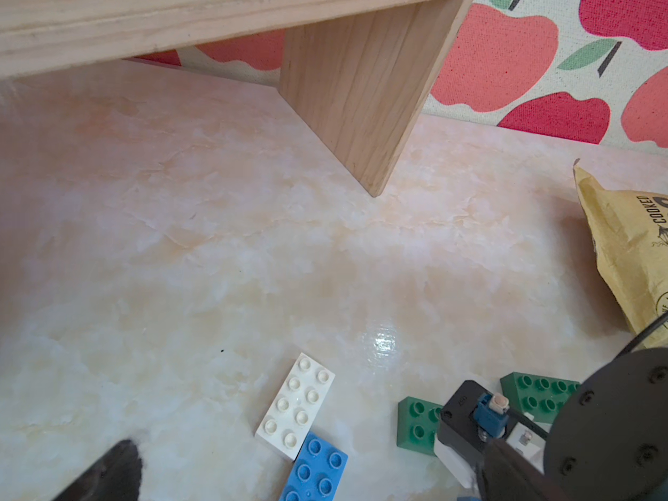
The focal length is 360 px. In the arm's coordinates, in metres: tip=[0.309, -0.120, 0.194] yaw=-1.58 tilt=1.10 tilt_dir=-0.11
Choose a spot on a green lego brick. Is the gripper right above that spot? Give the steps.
Green lego brick: pixel (418, 411)
Where the gripper would land: (261, 498)
Error right in the image ≈ 0.113 m
Error up in the image ≈ 0.052 m
Image right, in the arm's axes = (cos(yaw), sin(yaw)) = (cos(-1.58), sin(-1.58)) = (-0.009, -1.000)
Image up, in the arm's axes = (-sin(yaw), cos(yaw)) = (1.000, -0.009)
Move = error right × image right + error up × image up = 0.113 × (-0.009, -1.000) + 0.052 × (1.000, -0.009) = (0.051, -0.113) m
Goal = tip + move = (0.309, -0.120) + (0.051, -0.113) = (0.360, -0.233) m
Distance to move = √(0.051² + (-0.113)²) = 0.124 m
Lined up (within 0.02 m)? 0.124 ≥ 0.02, so no
